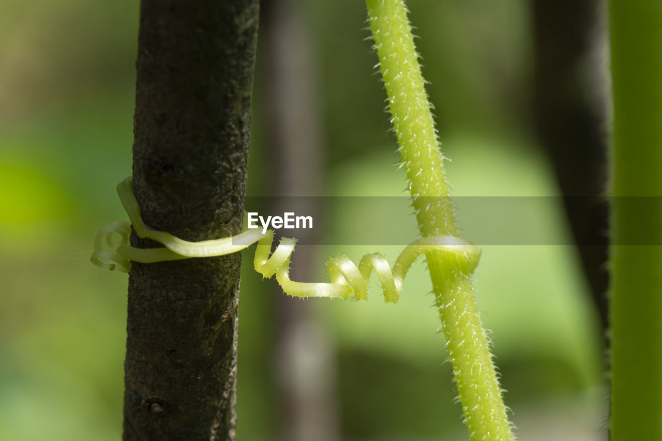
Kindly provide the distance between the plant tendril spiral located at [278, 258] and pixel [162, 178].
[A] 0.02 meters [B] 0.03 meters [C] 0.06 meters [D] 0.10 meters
A
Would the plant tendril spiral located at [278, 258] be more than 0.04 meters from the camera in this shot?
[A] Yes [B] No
A
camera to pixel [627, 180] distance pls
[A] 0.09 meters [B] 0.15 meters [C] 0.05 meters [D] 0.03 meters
A
